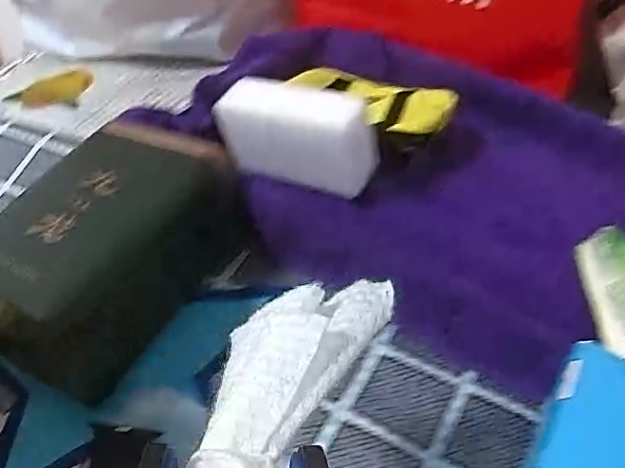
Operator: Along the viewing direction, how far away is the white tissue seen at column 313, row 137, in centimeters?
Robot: roughly 28.9 cm
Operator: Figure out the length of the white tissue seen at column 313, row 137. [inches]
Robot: roughly 3.7 in
